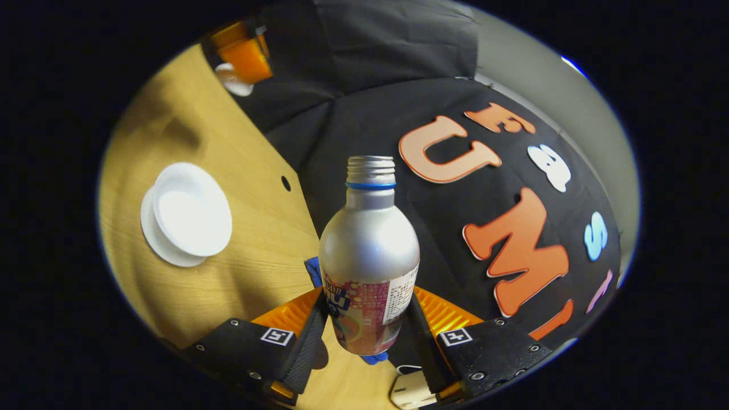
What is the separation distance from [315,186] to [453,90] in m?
0.88

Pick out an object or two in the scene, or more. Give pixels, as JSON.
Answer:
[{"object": "water bottle", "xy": [369, 256]}, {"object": "open teacup", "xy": [191, 208]}]

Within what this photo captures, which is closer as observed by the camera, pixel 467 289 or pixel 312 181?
pixel 467 289

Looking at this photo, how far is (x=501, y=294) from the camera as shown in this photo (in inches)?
11.99

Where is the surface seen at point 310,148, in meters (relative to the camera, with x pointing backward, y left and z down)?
(-0.572, 0.190, -0.237)

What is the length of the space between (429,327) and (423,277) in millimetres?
347

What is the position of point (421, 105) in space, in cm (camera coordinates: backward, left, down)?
(-62.2, -23.3, -50.0)

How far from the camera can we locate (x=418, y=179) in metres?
0.49

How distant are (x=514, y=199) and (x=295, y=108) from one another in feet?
2.56

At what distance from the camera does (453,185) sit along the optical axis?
1.484ft

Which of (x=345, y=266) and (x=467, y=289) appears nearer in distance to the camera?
(x=345, y=266)

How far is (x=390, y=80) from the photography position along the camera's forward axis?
0.63m

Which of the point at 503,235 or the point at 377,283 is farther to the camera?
the point at 503,235

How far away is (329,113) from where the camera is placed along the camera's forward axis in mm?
573

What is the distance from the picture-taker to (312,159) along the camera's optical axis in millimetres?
574

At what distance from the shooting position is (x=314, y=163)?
0.57 metres

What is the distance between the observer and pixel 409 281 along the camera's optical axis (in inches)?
3.70

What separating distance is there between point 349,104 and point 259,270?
2.260ft
